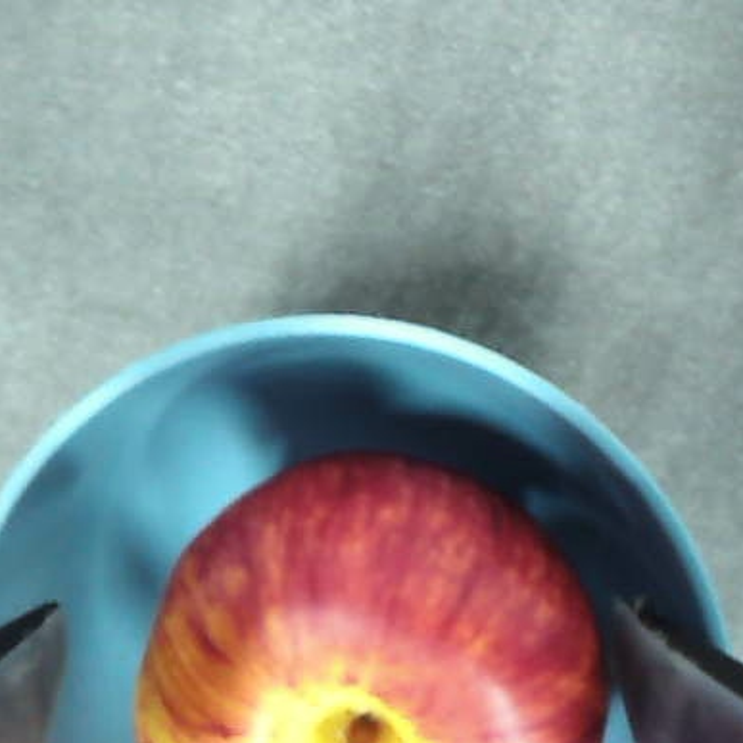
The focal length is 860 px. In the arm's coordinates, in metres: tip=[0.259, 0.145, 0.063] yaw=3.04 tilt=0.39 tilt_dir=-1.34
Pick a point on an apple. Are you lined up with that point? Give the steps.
Apple: at (371, 680)
Going straight down, the gripper lands at: (348, 625)
Gap right in the picture ≈ 0.005 m
Gap up in the picture ≈ -0.004 m
Picture right, in the arm's axes = (cos(yaw), sin(yaw)) = (cos(3.04), sin(3.04)) = (-0.995, 0.101)
Picture up, in the arm's axes = (-sin(yaw), cos(yaw)) = (-0.101, -0.995)
Move = gap right × picture right + gap up × picture up = 0.005 × (-0.995, 0.101) + (-0.004) × (-0.101, -0.995) = (-0.005, 0.004) m
Goal = tip + move = (0.259, 0.145) + (-0.005, 0.004) = (0.254, 0.149) m
Distance to move = √((-0.005)² + 0.004²) = 0.006 m
Lined up (within 0.02 m)? 0.006 < 0.02, so yes
